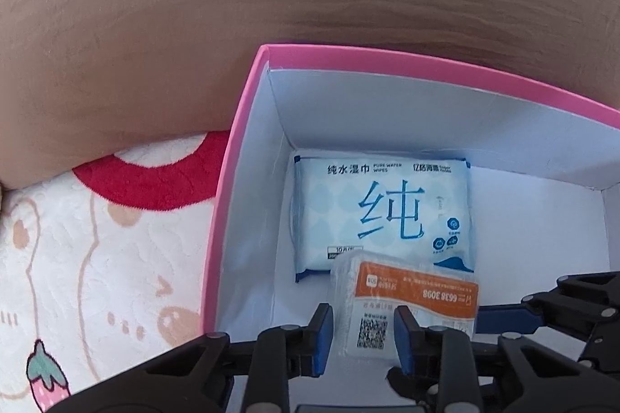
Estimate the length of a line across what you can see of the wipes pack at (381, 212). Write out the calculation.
True size: about 11.8 cm
Edges: (290, 216), (470, 209)
Apparent size = sqrt((470 - 290)^2 + (216 - 209)^2) = 180 px
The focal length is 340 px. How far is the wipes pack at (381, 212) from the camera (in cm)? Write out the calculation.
Depth = focal length * true size / apparent size = 340 * 11.8 / 180 = 22.3 cm
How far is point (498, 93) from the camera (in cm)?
15.3
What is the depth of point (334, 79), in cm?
15.5
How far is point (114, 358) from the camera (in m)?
0.193
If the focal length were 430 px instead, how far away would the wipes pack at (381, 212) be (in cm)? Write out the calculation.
Depth = focal length * true size / apparent size = 430 * 11.8 / 180 = 28.2 cm
